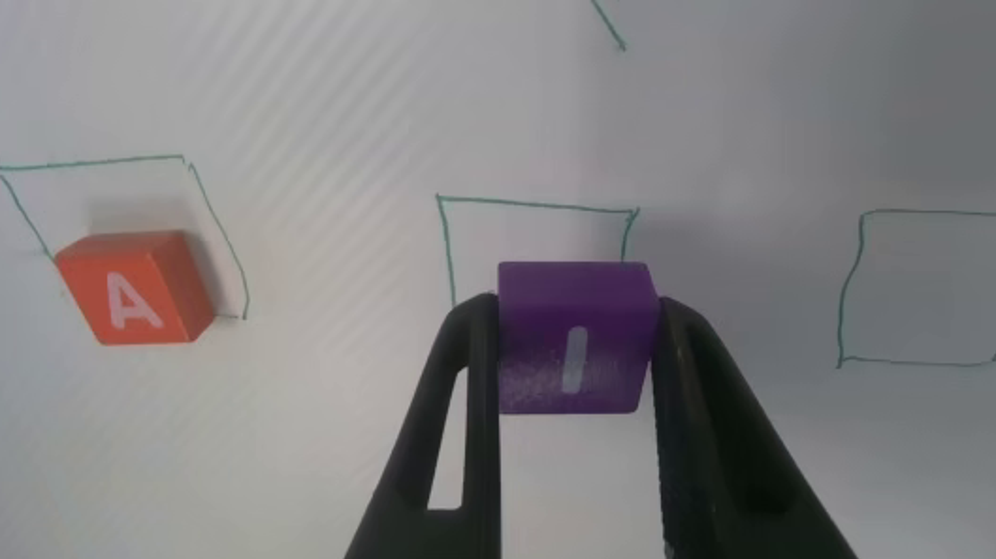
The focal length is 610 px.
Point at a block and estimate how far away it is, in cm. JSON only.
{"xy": [577, 303], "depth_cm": 11.5}
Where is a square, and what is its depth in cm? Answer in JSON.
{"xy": [946, 266], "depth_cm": 16.4}
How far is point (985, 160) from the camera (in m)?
0.148
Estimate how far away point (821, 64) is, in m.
0.139
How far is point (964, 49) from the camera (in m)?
0.135
